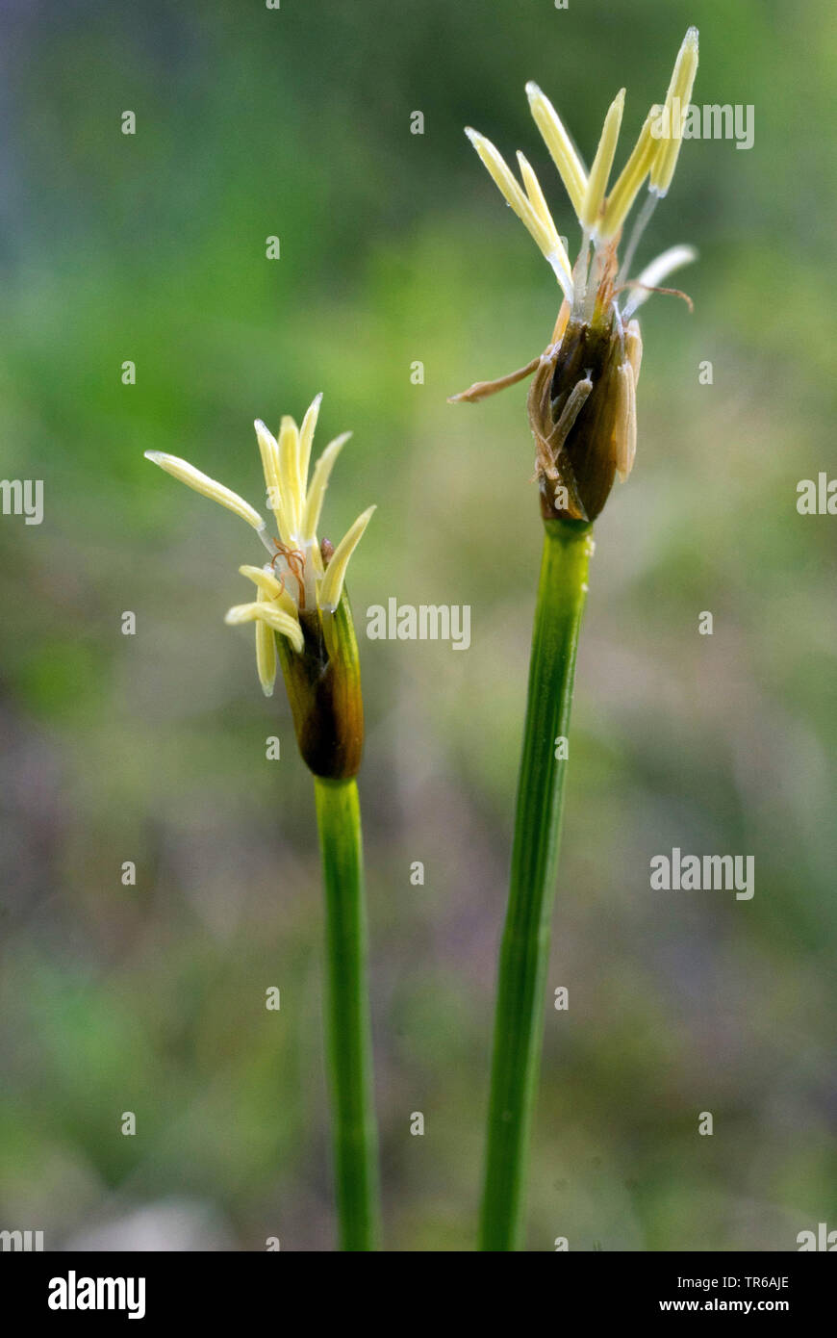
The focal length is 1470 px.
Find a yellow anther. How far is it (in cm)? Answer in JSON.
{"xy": [675, 113], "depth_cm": 4.2}
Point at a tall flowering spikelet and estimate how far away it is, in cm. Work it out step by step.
Pixel: (593, 294)
Edge pixels: (565, 518), (693, 28)
Span in pixels = sqrt((693 - 565)^2 + (518 - 28)^2) = 506 px
Real span: about 1.5 cm
Distance from the camera = focal length * real span / span in pixels = 1470 * 1.5 / 506 = 4.4 cm
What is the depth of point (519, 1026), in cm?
4.7
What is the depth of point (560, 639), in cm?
4.3
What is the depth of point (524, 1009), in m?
0.047
